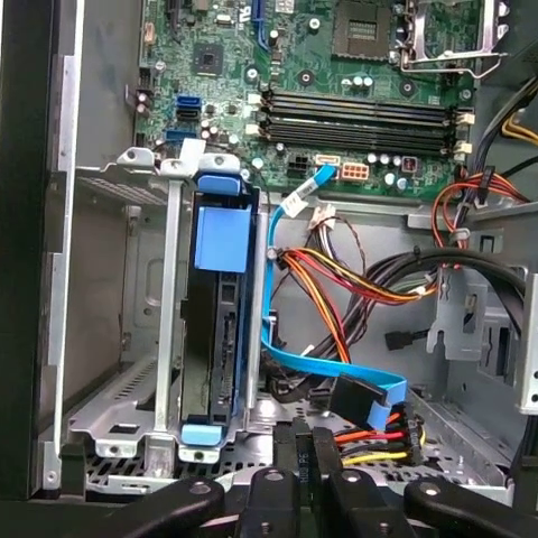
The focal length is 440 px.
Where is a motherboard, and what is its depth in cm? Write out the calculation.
Location: (296, 86)
Opposite edges: (138, 84), (471, 100)
Span in the image = sqrt((471 - 138)**2 + (100 - 84)**2) = 333 px
Actual span ~ 24.3 cm
Depth = focal length * actual span / span in the image = 440 * 24.3 / 333 = 32.1 cm
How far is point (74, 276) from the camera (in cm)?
23.8
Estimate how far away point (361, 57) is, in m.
0.321
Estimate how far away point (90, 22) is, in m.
0.239
